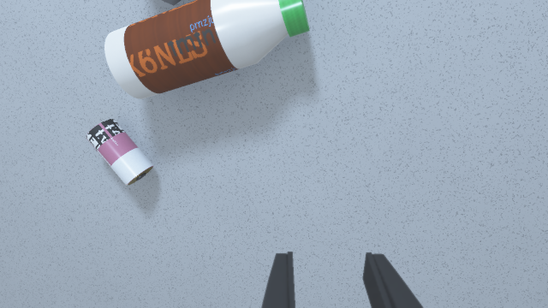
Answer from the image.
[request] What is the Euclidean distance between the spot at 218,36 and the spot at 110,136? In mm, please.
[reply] 124
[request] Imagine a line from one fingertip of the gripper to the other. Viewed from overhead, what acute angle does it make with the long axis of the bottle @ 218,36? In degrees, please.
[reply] 16
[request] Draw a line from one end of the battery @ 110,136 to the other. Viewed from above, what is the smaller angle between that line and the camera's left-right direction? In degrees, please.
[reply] 50
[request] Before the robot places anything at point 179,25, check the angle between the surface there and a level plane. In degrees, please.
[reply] 20
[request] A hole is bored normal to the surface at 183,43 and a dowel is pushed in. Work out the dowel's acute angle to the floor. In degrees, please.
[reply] 83
